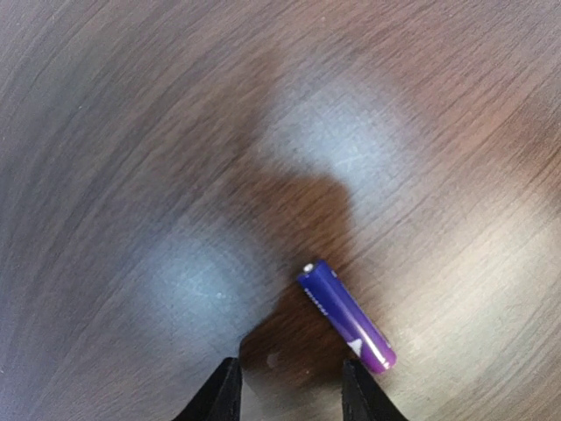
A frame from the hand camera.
Query: Work out how far the surface at (x=343, y=327) is from the camera's viewpoint. (in cm)
Result: about 8.4 centimetres
Query: Range to the surface at (x=217, y=178)? (in cm)
Result: about 9.3 centimetres
Query: Checking: how far is the surface at (x=178, y=96) from the surface at (x=438, y=92)? (in cm)
Result: about 8.8 centimetres
Query: What depth does the camera see the surface at (x=388, y=152) at? (in cm)
Result: about 8.6 centimetres
Query: From this vantage point, how far off is the surface at (x=235, y=227)? (in cm)
Result: about 9.4 centimetres
Query: What depth would a depth sensor at the camera report for the surface at (x=438, y=92)? (in cm)
Result: about 8.2 centimetres
